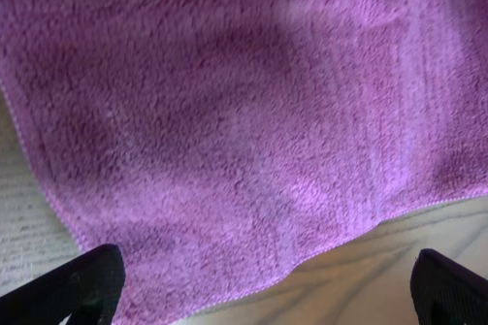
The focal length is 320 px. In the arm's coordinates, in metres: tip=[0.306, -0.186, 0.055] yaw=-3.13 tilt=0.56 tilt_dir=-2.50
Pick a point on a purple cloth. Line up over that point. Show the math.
Purple cloth: pixel (253, 112)
Going straight down, the gripper lands at: (206, 207)
Gap right in the picture ≈ 0.025 m
Gap up in the picture ≈ 0.045 m
Picture right, in the arm's axes = (cos(yaw), sin(yaw)) = (cos(-3.13), sin(-3.13)) = (-1.000, -0.012)
Picture up, in the arm's axes = (-sin(yaw), cos(yaw)) = (0.012, -1.000)
Move = gap right × picture right + gap up × picture up = 0.025 × (-1.000, -0.012) + 0.045 × (0.012, -1.000) = (-0.024, -0.045) m
New position = tip + move = (0.306, -0.186) + (-0.024, -0.045) = (0.282, -0.231) m
Distance to move = √((-0.024)² + (-0.045)²) = 0.051 m
Lined up before the move (within 0.02 m)? 0.051 ≥ 0.02, so no
